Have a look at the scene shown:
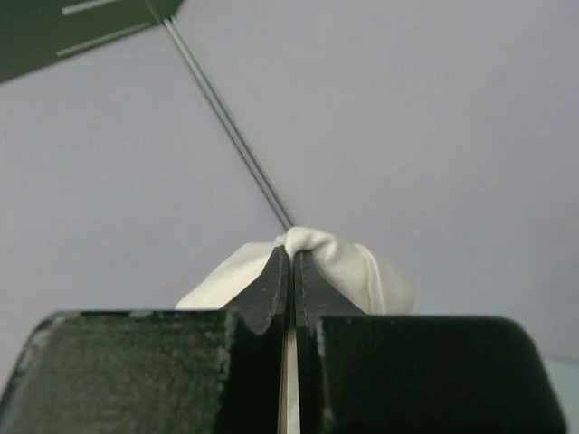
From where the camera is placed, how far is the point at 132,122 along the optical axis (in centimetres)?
80.1

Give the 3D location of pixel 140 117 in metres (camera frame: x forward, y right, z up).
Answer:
(0.812, -0.354, 0.234)

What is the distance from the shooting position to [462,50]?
466 millimetres

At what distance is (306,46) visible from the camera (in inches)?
24.66

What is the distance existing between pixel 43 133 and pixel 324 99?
0.563 meters

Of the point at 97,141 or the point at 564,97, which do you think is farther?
the point at 97,141

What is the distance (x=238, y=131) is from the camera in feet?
2.989

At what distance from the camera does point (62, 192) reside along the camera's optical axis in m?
0.713

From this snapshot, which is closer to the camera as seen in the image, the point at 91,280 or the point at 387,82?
the point at 387,82

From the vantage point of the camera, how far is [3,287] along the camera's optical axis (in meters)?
0.648

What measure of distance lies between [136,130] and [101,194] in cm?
16.7

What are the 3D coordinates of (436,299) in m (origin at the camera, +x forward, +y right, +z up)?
(0.783, 0.318, -0.179)

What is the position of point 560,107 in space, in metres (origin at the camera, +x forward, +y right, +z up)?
(0.430, 0.328, 0.138)

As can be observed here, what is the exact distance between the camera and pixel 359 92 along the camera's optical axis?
0.609m

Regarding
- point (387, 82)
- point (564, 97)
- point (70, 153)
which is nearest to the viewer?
point (564, 97)

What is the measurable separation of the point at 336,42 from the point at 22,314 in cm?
75.5

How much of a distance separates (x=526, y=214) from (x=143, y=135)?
30.67 inches

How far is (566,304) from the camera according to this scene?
58.1 centimetres

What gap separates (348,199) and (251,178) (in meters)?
0.312

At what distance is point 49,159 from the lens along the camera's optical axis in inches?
27.69

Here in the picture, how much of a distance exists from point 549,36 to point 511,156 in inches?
6.21

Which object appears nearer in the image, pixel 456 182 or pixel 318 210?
pixel 456 182

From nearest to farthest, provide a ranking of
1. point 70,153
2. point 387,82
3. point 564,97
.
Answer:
point 564,97
point 387,82
point 70,153
